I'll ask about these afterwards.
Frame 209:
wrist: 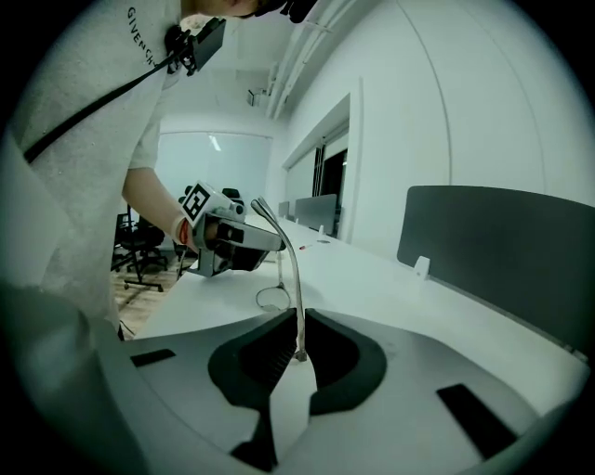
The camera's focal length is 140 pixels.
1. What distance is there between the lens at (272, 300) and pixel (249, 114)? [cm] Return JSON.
{"estimate_cm": 354}
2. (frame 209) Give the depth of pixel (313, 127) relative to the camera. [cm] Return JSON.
{"estimate_cm": 126}
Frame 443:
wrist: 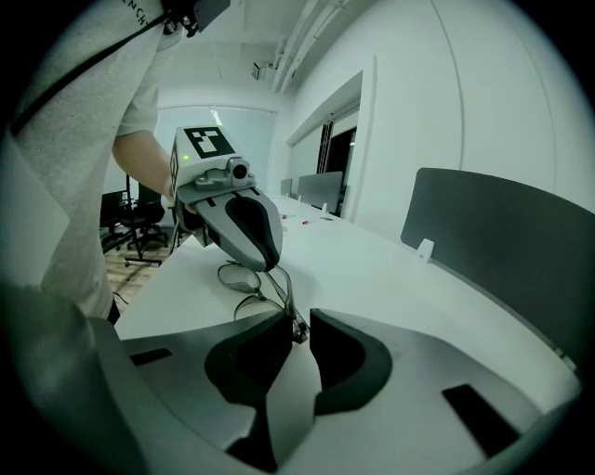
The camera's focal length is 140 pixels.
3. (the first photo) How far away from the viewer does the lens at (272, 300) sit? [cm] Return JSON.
{"estimate_cm": 22}
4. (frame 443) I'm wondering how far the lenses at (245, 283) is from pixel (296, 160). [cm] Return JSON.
{"estimate_cm": 257}
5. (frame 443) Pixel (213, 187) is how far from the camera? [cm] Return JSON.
{"estimate_cm": 14}
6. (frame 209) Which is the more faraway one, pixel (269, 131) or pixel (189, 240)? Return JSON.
{"estimate": "pixel (269, 131)"}
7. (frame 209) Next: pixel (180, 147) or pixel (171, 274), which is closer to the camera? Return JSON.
{"estimate": "pixel (171, 274)"}
